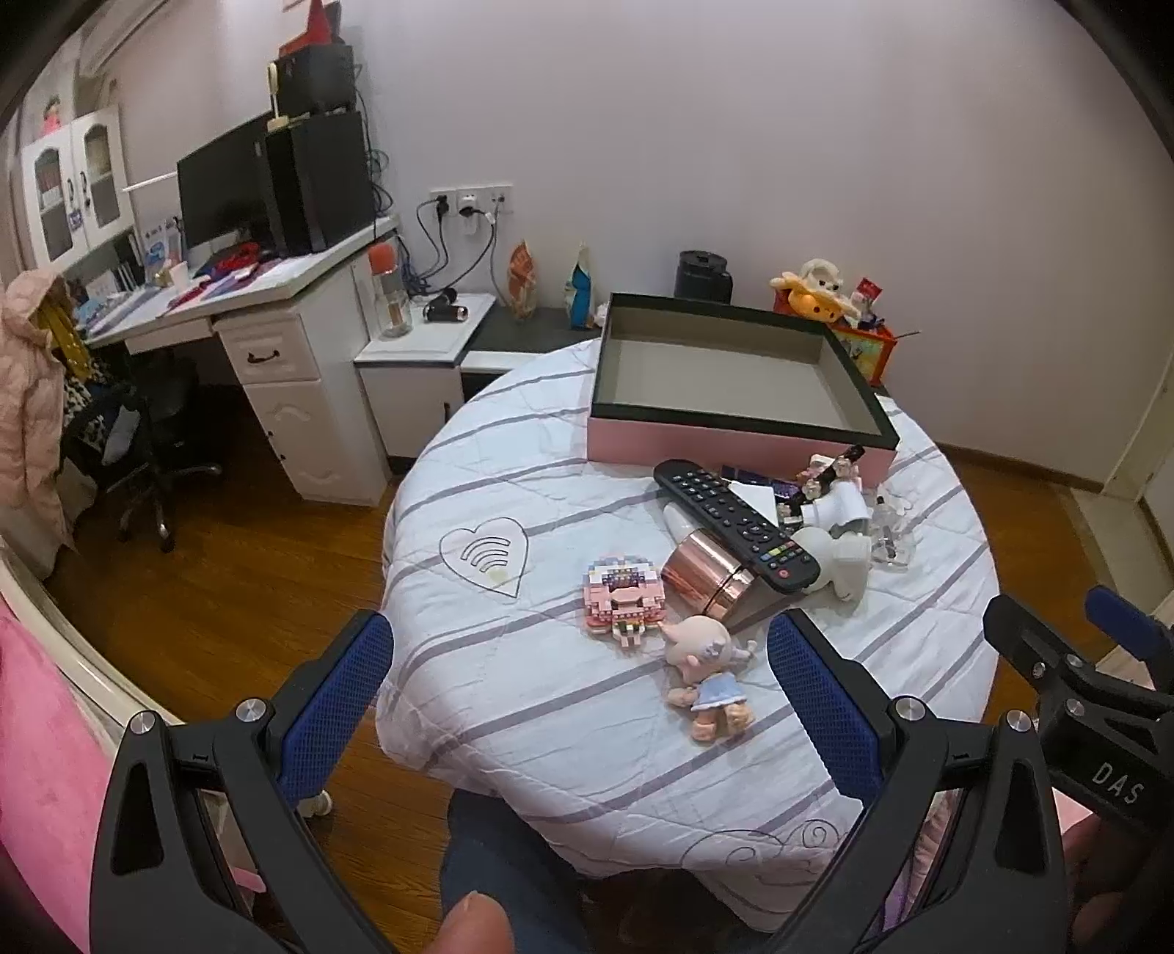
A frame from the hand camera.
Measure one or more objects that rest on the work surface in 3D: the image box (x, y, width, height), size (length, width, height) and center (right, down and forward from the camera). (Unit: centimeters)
1. plush doll: [660, 616, 96, 127]; [6.8, 4.6, 5.0]; [7.1, 11.0, 22.9] cm
2. pink building block toy: [583, 556, 83, 93]; [5.6, 5.3, 2.2]; [2.4, 7.7, 28.0] cm

